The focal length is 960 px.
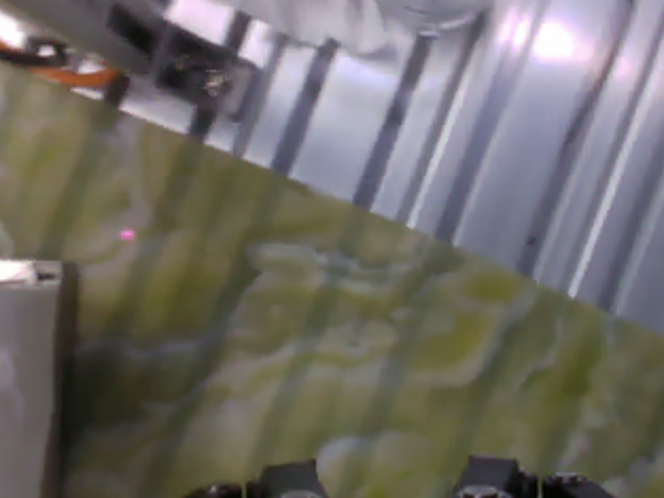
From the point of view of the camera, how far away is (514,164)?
0.43 m

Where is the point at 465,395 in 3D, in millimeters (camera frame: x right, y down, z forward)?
(60, 65, 427)

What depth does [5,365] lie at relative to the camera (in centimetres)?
34.2

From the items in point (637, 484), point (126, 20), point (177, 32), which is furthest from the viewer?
point (637, 484)

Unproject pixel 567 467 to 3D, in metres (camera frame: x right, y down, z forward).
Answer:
(0.105, 0.098, 0.426)

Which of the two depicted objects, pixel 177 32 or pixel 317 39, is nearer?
pixel 177 32

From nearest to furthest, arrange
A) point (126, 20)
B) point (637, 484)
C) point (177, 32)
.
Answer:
point (126, 20), point (177, 32), point (637, 484)

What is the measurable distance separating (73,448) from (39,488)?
0.06 meters

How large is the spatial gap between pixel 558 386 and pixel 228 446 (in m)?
0.15

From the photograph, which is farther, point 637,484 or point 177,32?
point 637,484

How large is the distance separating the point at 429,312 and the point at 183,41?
15.9 cm

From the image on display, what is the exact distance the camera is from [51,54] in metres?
0.43

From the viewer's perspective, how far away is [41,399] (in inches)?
14.23

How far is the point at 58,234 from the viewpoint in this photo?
1.419 ft

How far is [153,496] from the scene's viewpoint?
432mm

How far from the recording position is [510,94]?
1.409 ft

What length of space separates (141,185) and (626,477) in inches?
9.95

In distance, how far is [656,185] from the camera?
42.8 cm

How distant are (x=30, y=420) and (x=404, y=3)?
228 mm

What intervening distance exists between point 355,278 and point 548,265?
88 mm

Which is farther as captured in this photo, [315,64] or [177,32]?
[315,64]

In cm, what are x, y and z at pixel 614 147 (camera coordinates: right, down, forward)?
(12.9, -4.6, 42.8)

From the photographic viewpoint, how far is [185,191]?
1.414 feet
